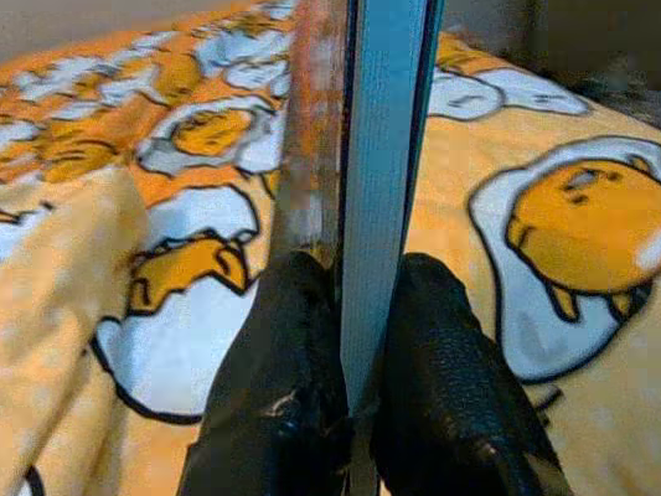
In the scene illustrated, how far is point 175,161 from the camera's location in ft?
1.928

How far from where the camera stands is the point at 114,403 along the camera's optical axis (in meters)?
0.303

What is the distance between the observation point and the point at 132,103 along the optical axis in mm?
756

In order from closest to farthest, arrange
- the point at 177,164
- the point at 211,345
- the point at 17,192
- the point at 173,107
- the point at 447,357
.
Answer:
1. the point at 447,357
2. the point at 211,345
3. the point at 17,192
4. the point at 177,164
5. the point at 173,107

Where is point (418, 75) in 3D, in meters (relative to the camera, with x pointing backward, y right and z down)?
(-0.065, 0.011, -0.022)

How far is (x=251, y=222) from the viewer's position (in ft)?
1.449

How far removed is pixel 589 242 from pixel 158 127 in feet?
1.801

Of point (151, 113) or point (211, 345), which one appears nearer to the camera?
point (211, 345)

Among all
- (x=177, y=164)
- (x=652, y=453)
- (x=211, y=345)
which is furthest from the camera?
(x=177, y=164)

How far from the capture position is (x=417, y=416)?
0.064 m

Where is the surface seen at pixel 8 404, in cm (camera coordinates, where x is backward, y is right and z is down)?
(-27.3, -17.5, 8.5)

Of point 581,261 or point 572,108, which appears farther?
point 572,108

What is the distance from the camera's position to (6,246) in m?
0.386

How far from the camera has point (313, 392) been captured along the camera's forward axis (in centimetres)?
6.1

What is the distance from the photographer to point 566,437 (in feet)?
0.924

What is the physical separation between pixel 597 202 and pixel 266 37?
2.310ft

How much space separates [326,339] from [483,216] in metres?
0.346

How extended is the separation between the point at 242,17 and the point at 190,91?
360 millimetres

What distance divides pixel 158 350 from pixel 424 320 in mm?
312

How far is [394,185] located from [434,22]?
0.84 inches

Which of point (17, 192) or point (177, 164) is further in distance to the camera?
point (177, 164)

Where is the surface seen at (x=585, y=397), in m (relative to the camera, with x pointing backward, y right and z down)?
(-0.291, 0.141, 0.083)

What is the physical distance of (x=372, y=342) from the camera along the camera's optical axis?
0.244 ft
